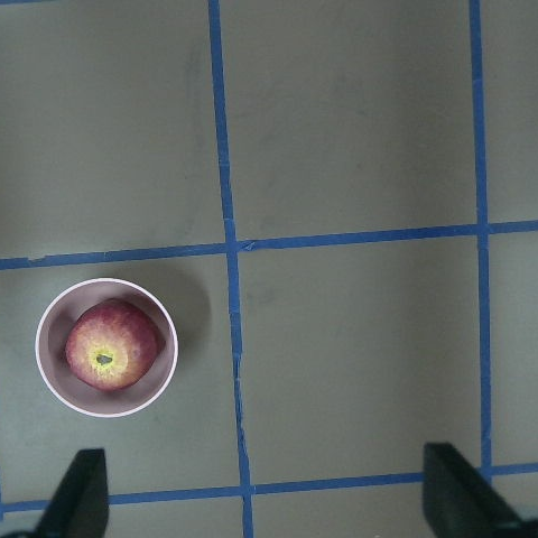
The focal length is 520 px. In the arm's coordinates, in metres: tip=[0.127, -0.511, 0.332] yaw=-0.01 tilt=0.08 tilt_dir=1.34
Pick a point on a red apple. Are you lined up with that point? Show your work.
Red apple: at (114, 342)
Going straight down, the gripper lands at: (233, 321)
Error right in the picture ≈ -0.104 m
Error up in the picture ≈ -0.009 m
Picture right, in the arm's axes = (cos(yaw), sin(yaw)) = (cos(-0.01), sin(-0.01)) = (1.000, -0.010)
Picture up, in the arm's axes = (-sin(yaw), cos(yaw)) = (0.010, 1.000)
Move = error right × picture right + error up × picture up = -0.104 × (1.000, -0.010) + (-0.009) × (0.010, 1.000) = (-0.104, -0.008) m
New position = tip + move = (0.127, -0.511) + (-0.104, -0.008) = (0.023, -0.519) m
Distance to move = √((-0.104)² + (-0.008)²) = 0.104 m
Lined up (within 0.02 m)? 0.104 ≥ 0.02, so no
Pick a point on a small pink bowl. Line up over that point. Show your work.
Small pink bowl: at (92, 402)
Going straight down, the gripper lands at: (233, 321)
Error right in the picture ≈ -0.128 m
Error up in the picture ≈ -0.065 m
Picture right, in the arm's axes = (cos(yaw), sin(yaw)) = (cos(-0.01), sin(-0.01)) = (1.000, -0.010)
Picture up, in the arm's axes = (-sin(yaw), cos(yaw)) = (0.010, 1.000)
Move = error right × picture right + error up × picture up = -0.128 × (1.000, -0.010) + (-0.065) × (0.010, 1.000) = (-0.129, -0.064) m
New position = tip + move = (0.127, -0.511) + (-0.129, -0.064) = (-0.002, -0.575) m
Distance to move = √((-0.129)² + (-0.064)²) = 0.144 m
Lined up before moving (within 0.02 m)? 0.144 ≥ 0.02, so no
